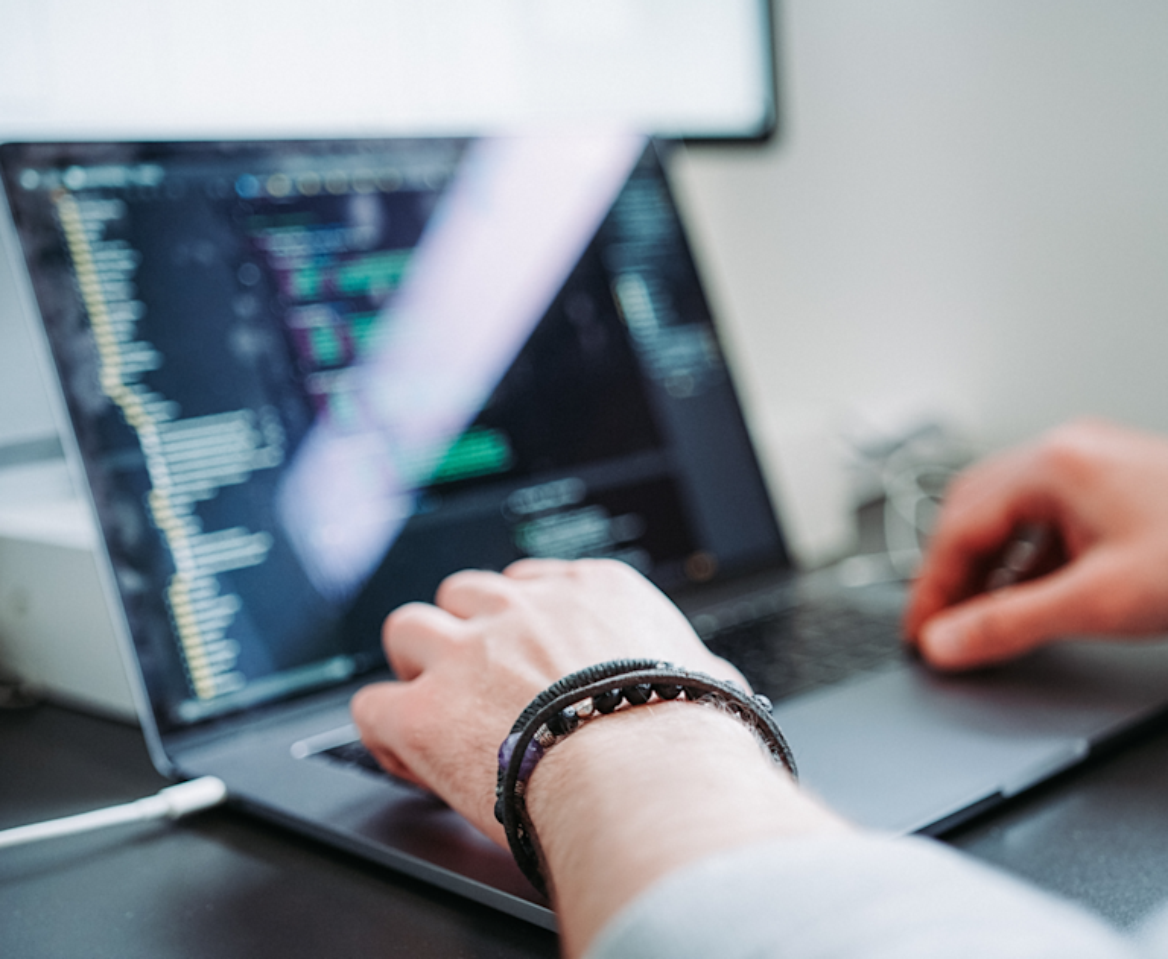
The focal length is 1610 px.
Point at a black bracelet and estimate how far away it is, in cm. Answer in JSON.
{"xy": [601, 702], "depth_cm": 40.8}
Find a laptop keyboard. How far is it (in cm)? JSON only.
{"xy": [759, 655], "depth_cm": 56.7}
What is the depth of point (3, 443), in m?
0.562
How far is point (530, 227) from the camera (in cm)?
63.3
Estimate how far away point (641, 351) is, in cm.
64.8
